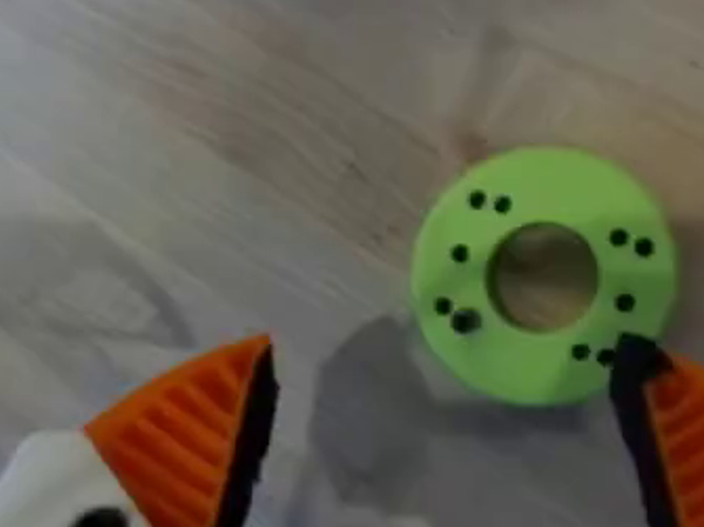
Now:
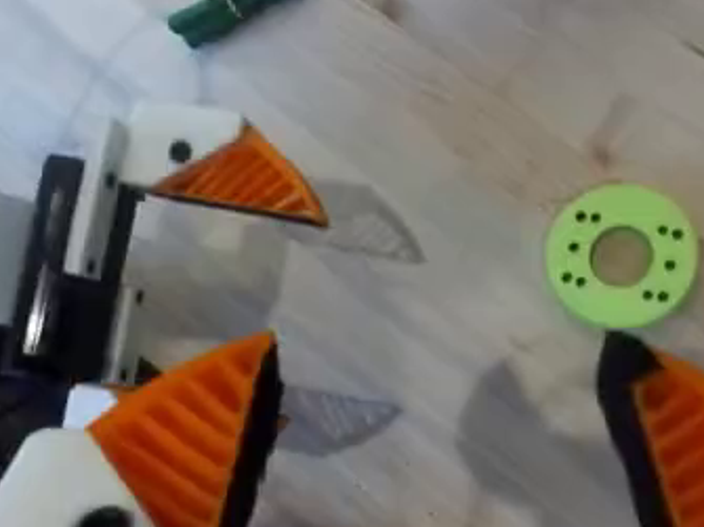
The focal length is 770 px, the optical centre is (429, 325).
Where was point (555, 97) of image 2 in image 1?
[381, 49]
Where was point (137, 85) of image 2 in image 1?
out of view
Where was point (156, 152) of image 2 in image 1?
out of view
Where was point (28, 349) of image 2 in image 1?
out of view
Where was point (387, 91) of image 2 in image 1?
[109, 63]
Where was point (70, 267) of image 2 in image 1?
out of view
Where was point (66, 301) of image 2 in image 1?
out of view
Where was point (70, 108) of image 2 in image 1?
out of view
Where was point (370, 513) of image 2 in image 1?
out of view
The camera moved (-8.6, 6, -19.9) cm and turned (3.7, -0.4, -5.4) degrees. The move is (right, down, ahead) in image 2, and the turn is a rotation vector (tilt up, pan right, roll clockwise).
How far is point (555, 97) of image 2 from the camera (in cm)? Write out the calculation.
In image 1: (381, 49)
Lens distortion: small
Without the rotation = (381, 49) rotated by (-3.7, 0.4, 5.4) degrees = (411, 101)
Parallax in x = 411 - 555 = -144 px
Pixels from centre = 411 - 429 = -18 px
Depth = (focal length × move right - pixels from centre × move ahead) / parallax = (770 × (-8.6) - (-18) × (-19.9)) / (-144) = (-6622 - 358.2) / (-144) = -6980.2 / (-144) = 48.5 cm
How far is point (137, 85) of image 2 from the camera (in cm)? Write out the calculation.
In image 1: out of view, so can't triangulate
Depth ≈ 54.5 cm
